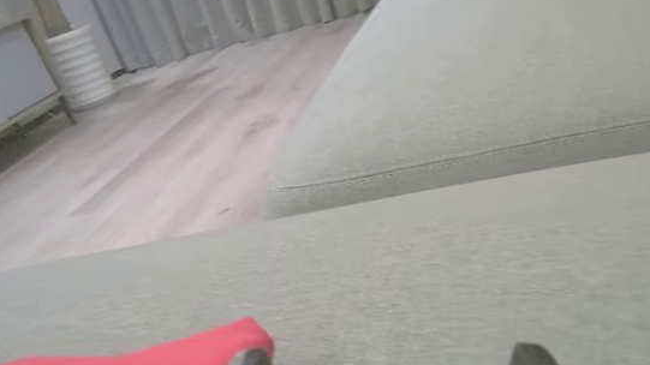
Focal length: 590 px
(1) Work out how far pixel (231, 27) is from pixel (190, 66).
A. 0.22m
B. 0.77m
C. 1.43m
D. 0.41m
Solution: D.
(2) Work out how far pixel (424, 186) is from pixel (292, 37).
A. 3.09m
B. 4.83m
C. 1.97m
D. 7.55m
Solution: A.
(3) Work out how far pixel (500, 225) is from pixel (220, 142).
A. 0.44m
B. 0.22m
C. 0.90m
D. 1.82m
Solution: D.
(4) How much farther away does pixel (190, 66) sit than pixel (220, 142)?
A. 1.49m
B. 0.71m
Solution: A.
(5) checking depth order, pixel (424, 186) or pixel (292, 37) nearer the camera?
A. pixel (424, 186)
B. pixel (292, 37)
Solution: A.
(6) Pixel (500, 225) and pixel (214, 19): which of them is farther from the lens?
A. pixel (500, 225)
B. pixel (214, 19)
Solution: B.
(7) How far away does pixel (231, 27) sit from the point where this was shot?
A. 3.79m
B. 2.41m
C. 9.37m
D. 5.96m
Solution: A.
